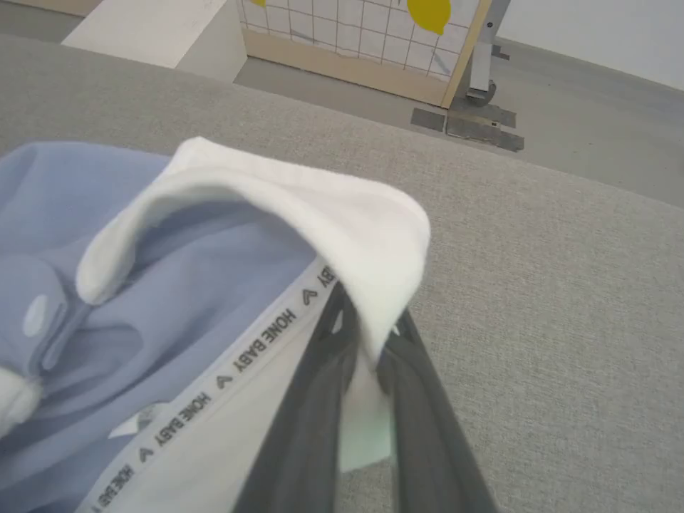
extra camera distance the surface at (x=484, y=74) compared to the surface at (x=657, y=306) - 485 mm
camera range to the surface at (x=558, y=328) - 207 mm
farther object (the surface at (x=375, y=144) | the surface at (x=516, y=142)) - the surface at (x=516, y=142)
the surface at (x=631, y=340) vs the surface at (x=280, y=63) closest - the surface at (x=631, y=340)
